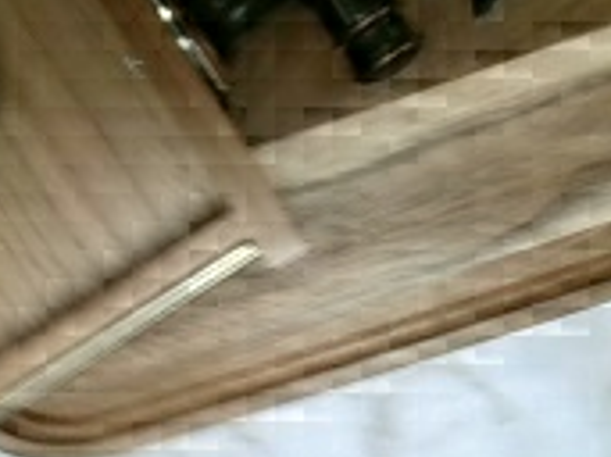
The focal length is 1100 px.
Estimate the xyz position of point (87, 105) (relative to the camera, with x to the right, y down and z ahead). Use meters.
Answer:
(-0.075, -0.042, 0.372)

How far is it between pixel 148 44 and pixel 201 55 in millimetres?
17

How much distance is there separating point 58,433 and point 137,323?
99 millimetres

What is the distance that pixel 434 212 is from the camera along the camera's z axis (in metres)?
0.391

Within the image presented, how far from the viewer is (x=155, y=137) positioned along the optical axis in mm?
373

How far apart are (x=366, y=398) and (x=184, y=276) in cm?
12.7

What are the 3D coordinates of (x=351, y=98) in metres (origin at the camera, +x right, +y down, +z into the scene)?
(0.016, -0.046, 0.387)

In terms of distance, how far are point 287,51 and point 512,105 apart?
0.266ft

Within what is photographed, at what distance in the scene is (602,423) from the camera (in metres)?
0.406

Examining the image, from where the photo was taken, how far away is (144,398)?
1.283 feet

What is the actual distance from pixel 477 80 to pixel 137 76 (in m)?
0.119

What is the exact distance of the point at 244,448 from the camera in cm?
40.5

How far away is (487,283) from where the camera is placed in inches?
15.50

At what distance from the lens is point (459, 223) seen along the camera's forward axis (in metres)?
0.392

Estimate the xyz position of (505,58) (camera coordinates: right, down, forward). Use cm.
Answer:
(7.0, -6.0, 38.8)

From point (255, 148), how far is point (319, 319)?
0.213 feet

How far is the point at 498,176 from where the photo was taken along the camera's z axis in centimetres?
39.1

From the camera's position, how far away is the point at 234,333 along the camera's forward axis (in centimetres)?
39.2
